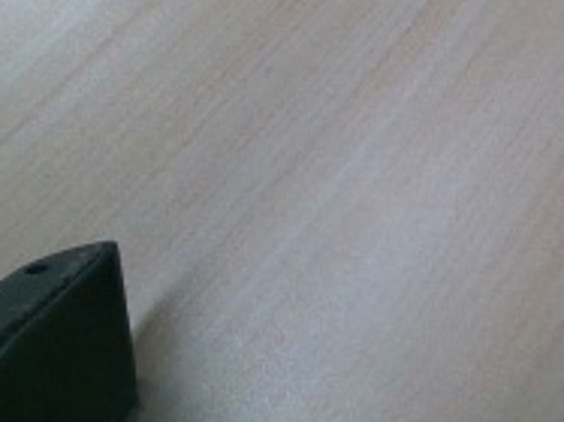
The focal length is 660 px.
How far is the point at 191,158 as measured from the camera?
120 millimetres

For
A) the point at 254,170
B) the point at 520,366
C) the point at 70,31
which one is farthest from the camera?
the point at 70,31

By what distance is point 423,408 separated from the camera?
0.095 meters

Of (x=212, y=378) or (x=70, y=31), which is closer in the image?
(x=212, y=378)

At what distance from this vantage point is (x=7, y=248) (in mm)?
117

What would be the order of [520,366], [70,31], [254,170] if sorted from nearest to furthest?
1. [520,366]
2. [254,170]
3. [70,31]

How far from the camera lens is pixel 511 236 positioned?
10.5cm

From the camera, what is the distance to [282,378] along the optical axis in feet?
0.328

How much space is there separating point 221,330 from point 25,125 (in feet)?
0.183

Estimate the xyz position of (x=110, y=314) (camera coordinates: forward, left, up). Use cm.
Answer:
(8.5, 2.1, -1.3)

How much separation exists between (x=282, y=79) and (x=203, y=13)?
24mm

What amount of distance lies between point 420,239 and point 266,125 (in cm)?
3.6

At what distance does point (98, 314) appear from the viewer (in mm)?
83

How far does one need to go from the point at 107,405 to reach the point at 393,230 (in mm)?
51

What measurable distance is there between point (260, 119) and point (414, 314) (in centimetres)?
4.6

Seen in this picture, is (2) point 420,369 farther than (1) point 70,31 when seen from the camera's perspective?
No

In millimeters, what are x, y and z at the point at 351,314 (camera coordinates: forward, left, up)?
(103, -11, -16)

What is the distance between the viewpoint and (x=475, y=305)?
10.1 centimetres

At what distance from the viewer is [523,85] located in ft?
0.389

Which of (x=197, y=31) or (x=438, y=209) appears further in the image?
(x=197, y=31)

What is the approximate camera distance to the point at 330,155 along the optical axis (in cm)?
11.7

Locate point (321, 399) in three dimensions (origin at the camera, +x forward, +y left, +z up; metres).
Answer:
(0.098, -0.006, -0.028)

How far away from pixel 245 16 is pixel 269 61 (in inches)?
0.51
